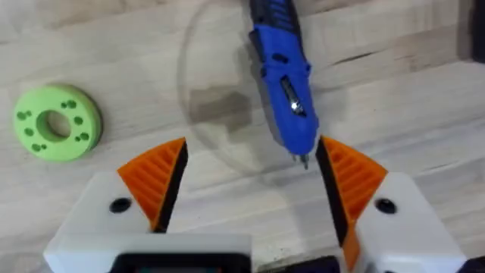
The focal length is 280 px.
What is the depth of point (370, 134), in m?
0.365
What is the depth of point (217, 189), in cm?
37.3
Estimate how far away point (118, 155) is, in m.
0.351
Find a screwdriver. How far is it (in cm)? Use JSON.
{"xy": [283, 91], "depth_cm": 29.9}
